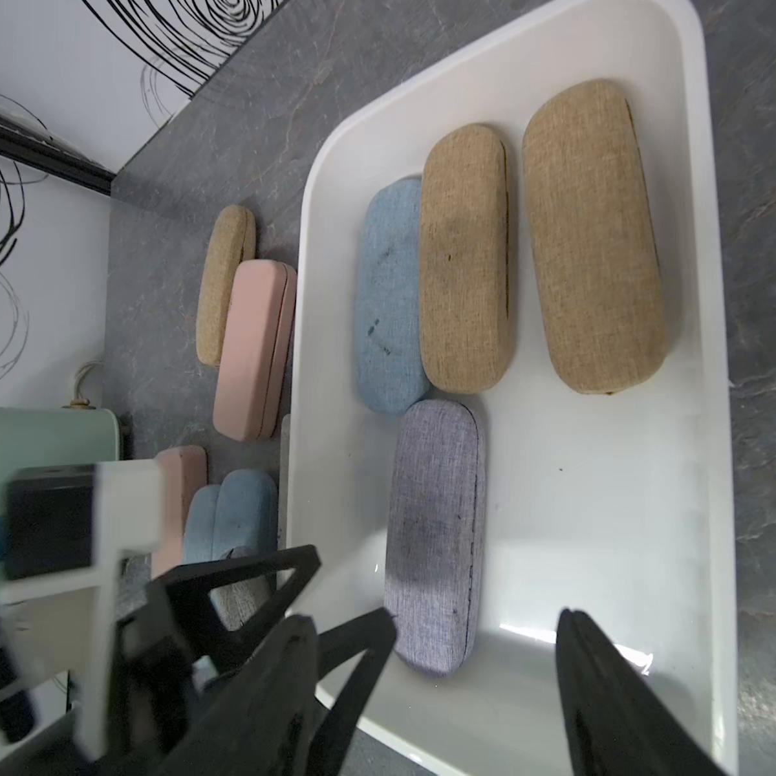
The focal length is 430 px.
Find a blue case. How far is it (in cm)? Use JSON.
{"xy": [389, 373], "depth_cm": 30.0}
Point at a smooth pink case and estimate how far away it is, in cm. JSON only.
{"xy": [247, 389], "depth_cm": 40.4}
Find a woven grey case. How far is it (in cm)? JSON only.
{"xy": [436, 515], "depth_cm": 26.1}
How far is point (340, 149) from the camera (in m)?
0.303
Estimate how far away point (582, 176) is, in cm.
22.8
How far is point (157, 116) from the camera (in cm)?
67.3
